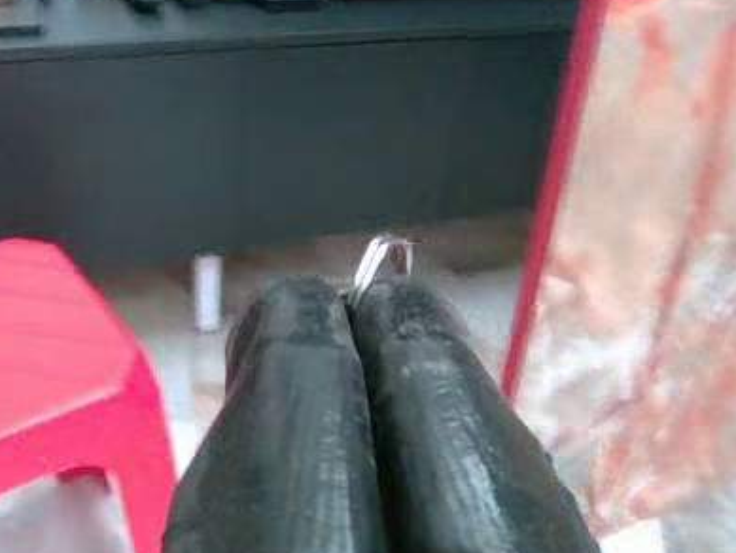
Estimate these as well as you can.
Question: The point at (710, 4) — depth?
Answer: I'd say 495 mm.

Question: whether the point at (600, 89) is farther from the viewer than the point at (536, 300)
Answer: no

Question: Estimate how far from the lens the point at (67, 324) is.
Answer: Around 654 mm.

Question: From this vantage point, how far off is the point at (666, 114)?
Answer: The point at (666, 114) sits about 527 mm away.

